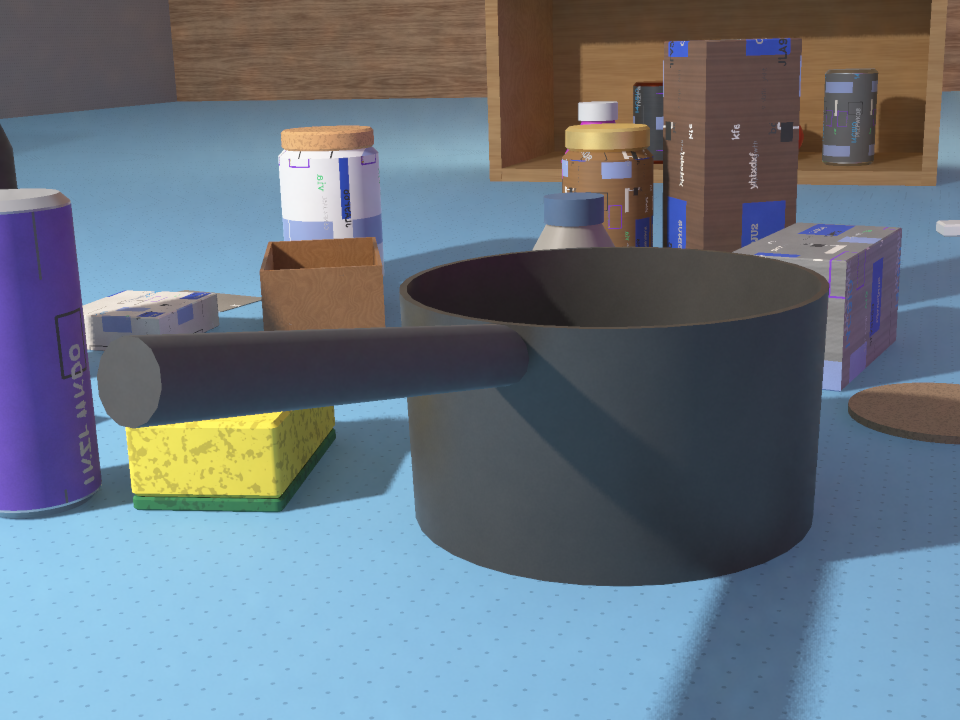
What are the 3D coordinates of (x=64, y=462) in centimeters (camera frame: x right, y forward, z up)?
(-17.5, 52.6, -4.3)

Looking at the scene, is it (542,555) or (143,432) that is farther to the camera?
(143,432)

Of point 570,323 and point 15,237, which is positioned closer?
point 15,237

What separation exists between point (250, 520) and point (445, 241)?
731mm

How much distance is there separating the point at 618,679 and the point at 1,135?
0.500 metres

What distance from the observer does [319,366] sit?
0.335 m

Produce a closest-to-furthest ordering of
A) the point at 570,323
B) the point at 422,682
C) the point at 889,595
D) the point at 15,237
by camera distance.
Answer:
the point at 422,682 < the point at 889,595 < the point at 15,237 < the point at 570,323

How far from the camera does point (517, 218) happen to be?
1.364 m

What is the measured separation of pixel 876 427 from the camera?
23.94 inches

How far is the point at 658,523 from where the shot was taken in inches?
17.27

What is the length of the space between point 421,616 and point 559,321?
200mm

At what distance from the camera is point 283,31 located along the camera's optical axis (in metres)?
4.441

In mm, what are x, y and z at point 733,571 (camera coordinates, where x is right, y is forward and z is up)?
(92, 453, -77)

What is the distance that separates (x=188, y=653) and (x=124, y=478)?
0.609 ft

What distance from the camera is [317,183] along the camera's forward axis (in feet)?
3.160

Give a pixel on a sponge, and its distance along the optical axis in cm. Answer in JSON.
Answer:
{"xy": [228, 461], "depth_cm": 52.1}

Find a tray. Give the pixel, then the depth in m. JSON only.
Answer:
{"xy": [322, 287], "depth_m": 0.836}

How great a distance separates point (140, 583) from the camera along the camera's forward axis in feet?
1.508

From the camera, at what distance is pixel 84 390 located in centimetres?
53.3
